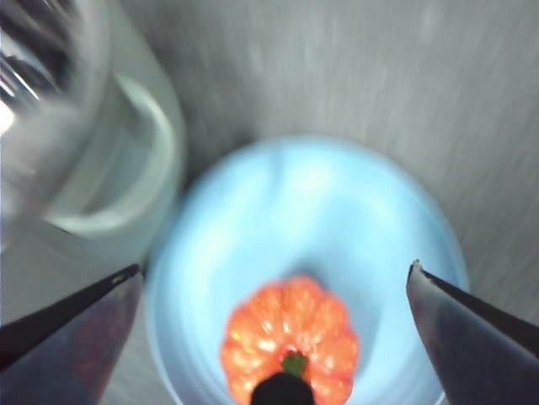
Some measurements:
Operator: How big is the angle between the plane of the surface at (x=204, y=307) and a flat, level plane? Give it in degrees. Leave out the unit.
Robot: 6
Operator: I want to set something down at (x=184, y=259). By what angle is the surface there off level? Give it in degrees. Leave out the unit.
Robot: 35
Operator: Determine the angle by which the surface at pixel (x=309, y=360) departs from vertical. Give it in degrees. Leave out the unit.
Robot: 82
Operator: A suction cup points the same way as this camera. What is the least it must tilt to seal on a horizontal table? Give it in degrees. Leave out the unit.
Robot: 17
